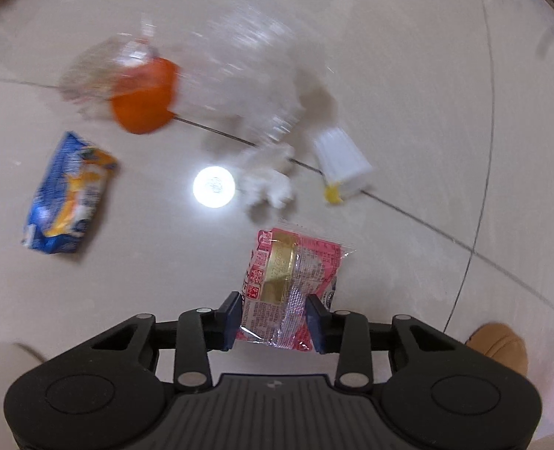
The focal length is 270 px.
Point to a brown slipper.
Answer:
(498, 346)

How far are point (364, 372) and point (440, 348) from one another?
3.0 cm

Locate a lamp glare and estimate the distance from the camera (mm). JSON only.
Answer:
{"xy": [214, 187], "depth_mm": 208}

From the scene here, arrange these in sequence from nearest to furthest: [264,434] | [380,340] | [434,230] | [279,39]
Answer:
[264,434] → [380,340] → [279,39] → [434,230]

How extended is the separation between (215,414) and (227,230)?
166 millimetres

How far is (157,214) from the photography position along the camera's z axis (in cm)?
20.6

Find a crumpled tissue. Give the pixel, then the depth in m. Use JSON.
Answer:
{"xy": [268, 178], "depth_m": 0.175}

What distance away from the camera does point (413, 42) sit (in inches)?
8.25

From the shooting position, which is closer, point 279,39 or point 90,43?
point 279,39

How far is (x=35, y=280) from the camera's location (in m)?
0.19

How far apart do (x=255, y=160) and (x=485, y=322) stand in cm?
25.0

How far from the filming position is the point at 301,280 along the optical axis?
0.14 meters

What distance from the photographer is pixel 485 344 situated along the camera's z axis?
187 mm

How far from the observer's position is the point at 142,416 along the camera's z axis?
4.2cm

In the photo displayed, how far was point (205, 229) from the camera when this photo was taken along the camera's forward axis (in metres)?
0.21

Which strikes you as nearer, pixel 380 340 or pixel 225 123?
pixel 380 340

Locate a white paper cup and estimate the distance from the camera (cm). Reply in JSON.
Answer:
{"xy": [342, 160], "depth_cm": 18.5}

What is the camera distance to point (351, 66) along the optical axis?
0.681 feet

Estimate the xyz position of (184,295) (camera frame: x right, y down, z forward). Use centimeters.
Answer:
(-7.0, 5.3, 20.1)

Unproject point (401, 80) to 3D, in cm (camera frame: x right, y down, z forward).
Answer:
(10.9, -12.9, 20.7)

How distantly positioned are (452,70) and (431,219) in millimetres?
162
